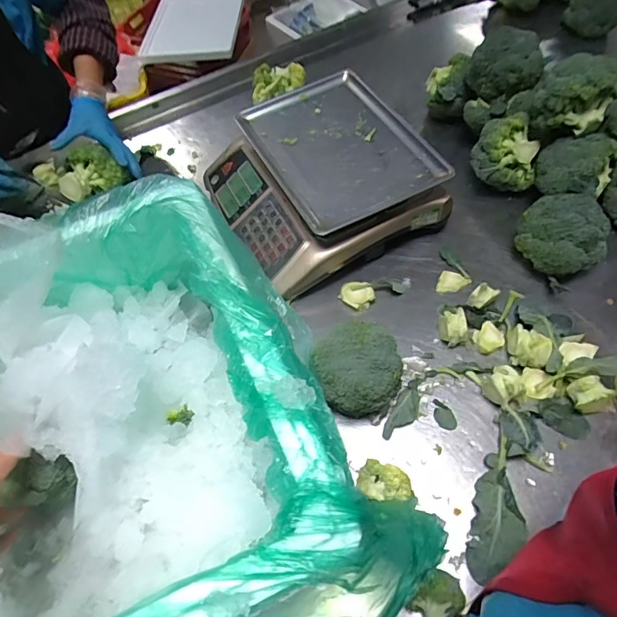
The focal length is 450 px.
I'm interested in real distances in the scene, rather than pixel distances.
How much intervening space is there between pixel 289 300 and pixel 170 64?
1.59 meters

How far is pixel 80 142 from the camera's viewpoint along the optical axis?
782 mm

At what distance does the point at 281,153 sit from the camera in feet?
2.49

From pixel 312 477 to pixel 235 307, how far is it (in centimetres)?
15.8

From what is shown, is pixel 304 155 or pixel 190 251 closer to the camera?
pixel 190 251

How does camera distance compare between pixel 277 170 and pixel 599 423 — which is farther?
pixel 277 170

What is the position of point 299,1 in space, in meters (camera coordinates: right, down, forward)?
(-0.042, -1.383, 2.026)

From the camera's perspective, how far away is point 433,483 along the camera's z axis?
57.6 centimetres

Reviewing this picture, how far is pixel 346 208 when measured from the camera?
695mm

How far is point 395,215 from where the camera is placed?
2.370ft

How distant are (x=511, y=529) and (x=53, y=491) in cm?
49.8

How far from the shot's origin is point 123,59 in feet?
5.90

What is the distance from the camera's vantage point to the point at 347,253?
0.72 m

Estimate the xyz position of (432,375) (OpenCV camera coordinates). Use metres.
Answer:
(0.178, 0.096, 0.650)

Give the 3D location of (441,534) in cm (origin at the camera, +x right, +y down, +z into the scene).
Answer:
(11.9, 20.2, 40.3)

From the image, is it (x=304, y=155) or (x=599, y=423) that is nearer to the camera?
(x=599, y=423)

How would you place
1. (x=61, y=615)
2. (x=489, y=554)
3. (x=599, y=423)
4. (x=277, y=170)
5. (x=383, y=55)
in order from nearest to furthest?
1. (x=61, y=615)
2. (x=489, y=554)
3. (x=599, y=423)
4. (x=277, y=170)
5. (x=383, y=55)

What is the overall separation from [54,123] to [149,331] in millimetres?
616

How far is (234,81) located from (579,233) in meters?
0.79

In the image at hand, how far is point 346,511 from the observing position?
32.0 centimetres

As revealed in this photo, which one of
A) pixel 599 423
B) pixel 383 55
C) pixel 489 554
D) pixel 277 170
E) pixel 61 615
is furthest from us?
pixel 383 55

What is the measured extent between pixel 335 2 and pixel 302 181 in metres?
1.62

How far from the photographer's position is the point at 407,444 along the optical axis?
609mm
